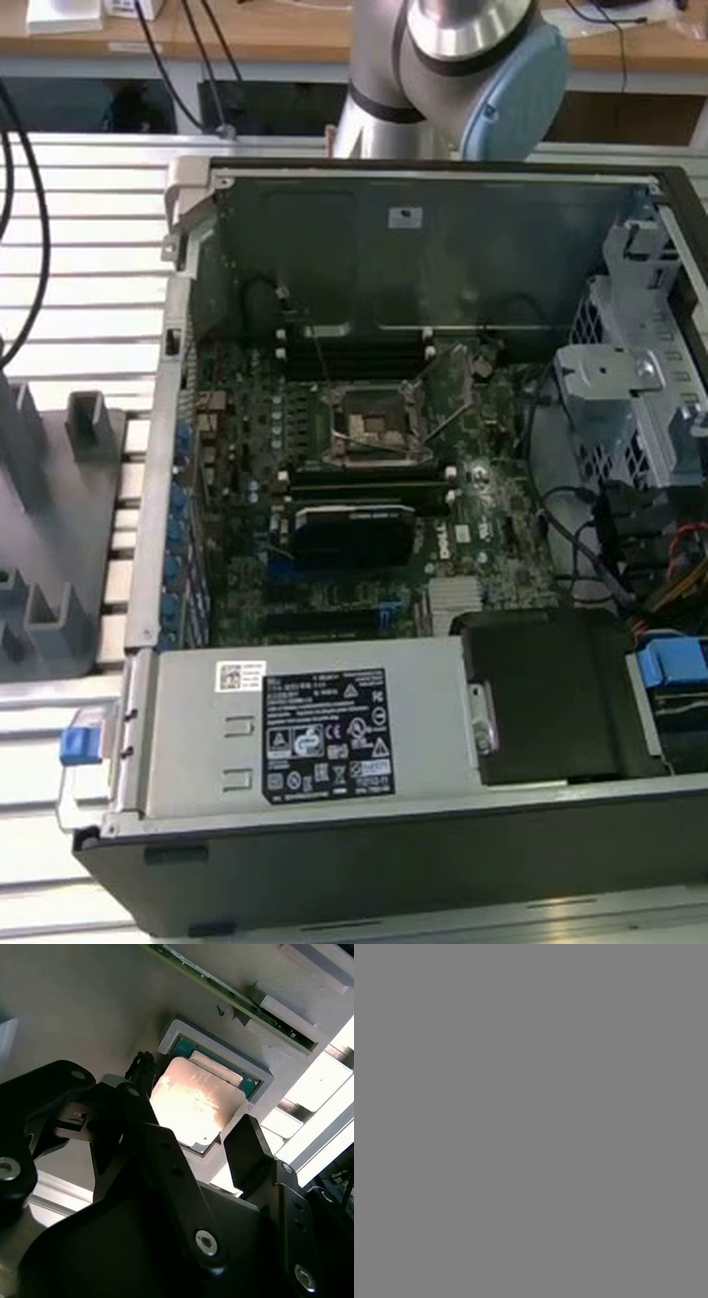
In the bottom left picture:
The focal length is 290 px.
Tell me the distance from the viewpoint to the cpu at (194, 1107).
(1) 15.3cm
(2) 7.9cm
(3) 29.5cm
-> 1
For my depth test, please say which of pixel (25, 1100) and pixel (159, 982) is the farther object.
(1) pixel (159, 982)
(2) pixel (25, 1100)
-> 1
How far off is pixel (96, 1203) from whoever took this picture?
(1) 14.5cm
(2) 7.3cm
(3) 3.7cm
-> 2
